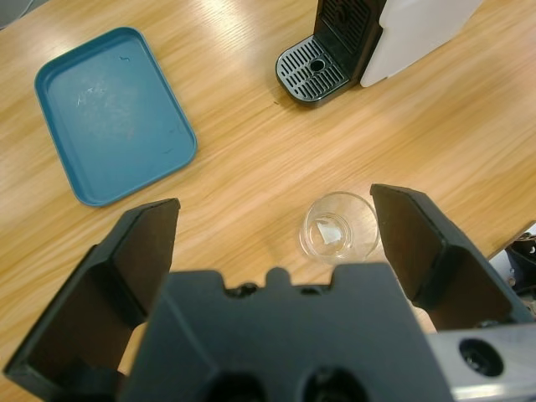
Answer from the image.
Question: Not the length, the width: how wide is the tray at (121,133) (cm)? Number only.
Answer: 17.2

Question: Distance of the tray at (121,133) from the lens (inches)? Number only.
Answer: 13.4

